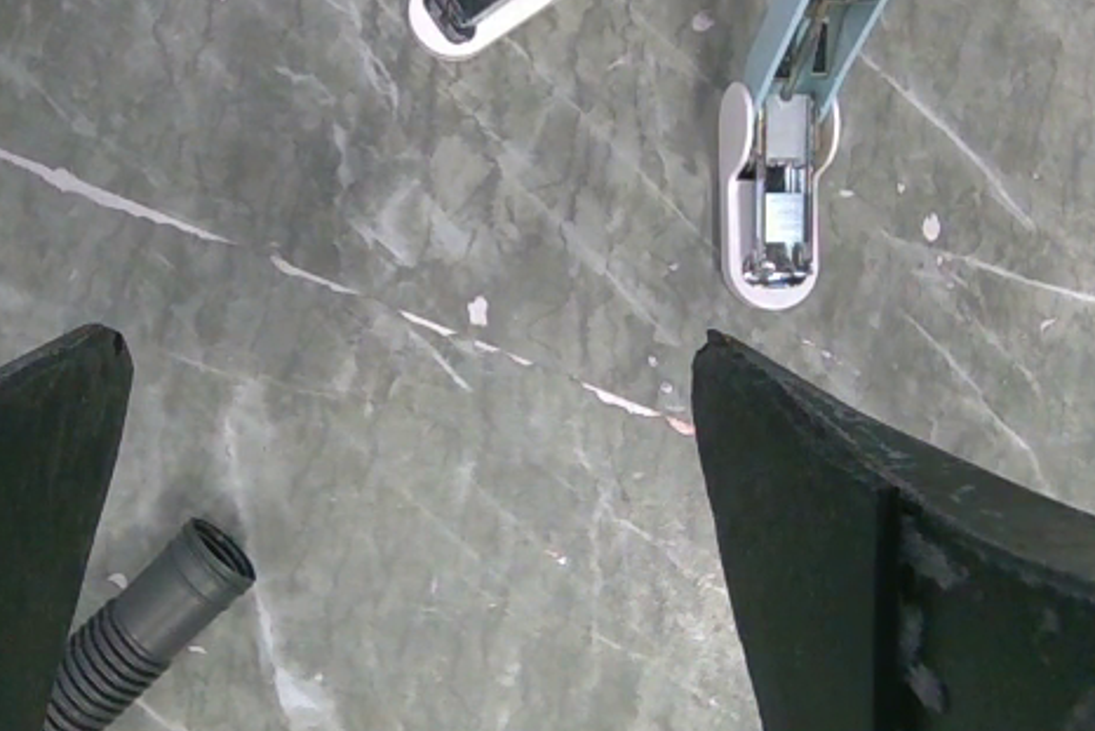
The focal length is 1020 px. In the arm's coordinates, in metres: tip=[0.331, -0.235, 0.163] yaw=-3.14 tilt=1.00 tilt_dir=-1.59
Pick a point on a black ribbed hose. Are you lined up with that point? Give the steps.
Black ribbed hose: at (128, 642)
Spot straight below the gripper: (407, 346)
Gap right in the image ~ -0.072 m
Gap up in the image ~ -0.079 m
Image right, in the arm's axes = (cos(yaw), sin(yaw)) = (cos(-3.14), sin(-3.14)) = (-1.000, -0.002)
Image up, in the arm's axes = (-sin(yaw), cos(yaw)) = (0.002, -1.000)
Move = gap right * image right + gap up * image up = -0.072 * (-1.000, -0.002) + (-0.079) * (0.002, -1.000) = (0.072, 0.079) m
Goal = tip + move = (0.331, -0.235) + (0.072, 0.079) = (0.403, -0.156) m
Distance to move = sqrt(0.072**2 + 0.079**2) = 0.107 m
Lined up (within 0.02 m)? 0.107 >= 0.02, so no
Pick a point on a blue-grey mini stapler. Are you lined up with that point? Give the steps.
Blue-grey mini stapler: at (776, 113)
Spot straight below the gripper: (407, 346)
Gap right in the image ~ 0.105 m
Gap up in the image ~ 0.067 m
Image right, in the arm's axes = (cos(yaw), sin(yaw)) = (cos(-3.14), sin(-3.14)) = (-1.000, -0.002)
Image up, in the arm's axes = (-sin(yaw), cos(yaw)) = (0.002, -1.000)
Move = gap right * image right + gap up * image up = 0.105 * (-1.000, -0.002) + 0.067 * (0.002, -1.000) = (-0.105, -0.067) m
Goal = tip + move = (0.331, -0.235) + (-0.105, -0.067) = (0.226, -0.302) m
Distance to move = sqrt((-0.105)**2 + (-0.067)**2) = 0.125 m
Lined up (within 0.02 m)? 0.125 >= 0.02, so no
